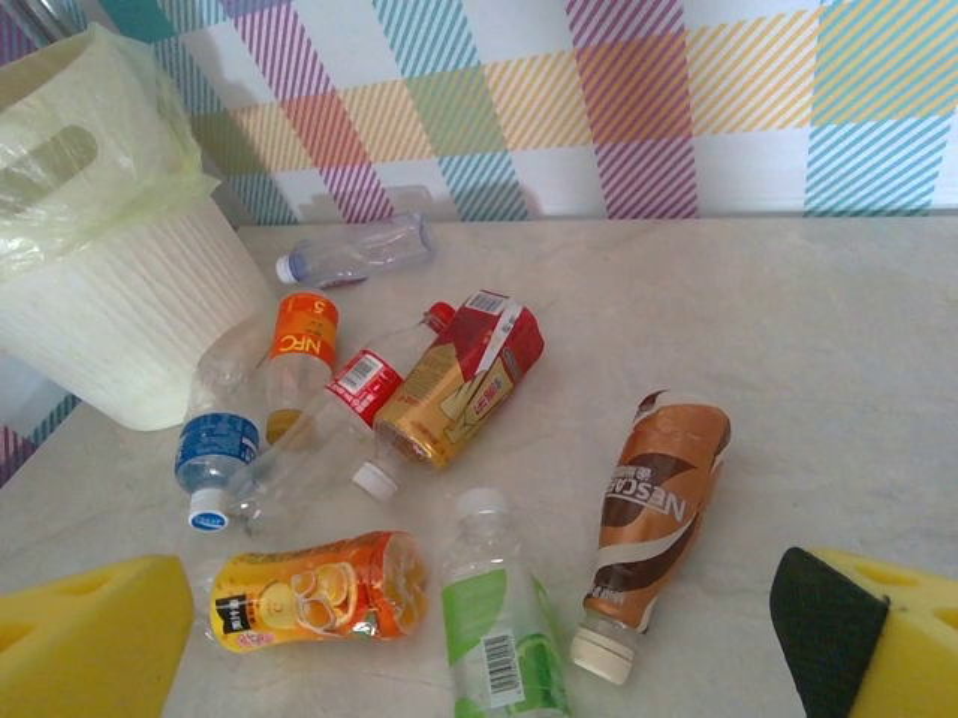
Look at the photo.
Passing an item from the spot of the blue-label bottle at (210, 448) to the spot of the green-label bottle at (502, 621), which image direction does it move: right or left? right
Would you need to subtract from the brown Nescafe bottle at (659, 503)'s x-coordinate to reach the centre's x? yes
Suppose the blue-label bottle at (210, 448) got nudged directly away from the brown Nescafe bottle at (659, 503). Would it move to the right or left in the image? left
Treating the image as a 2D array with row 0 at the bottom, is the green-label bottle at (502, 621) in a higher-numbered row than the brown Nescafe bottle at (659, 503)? no
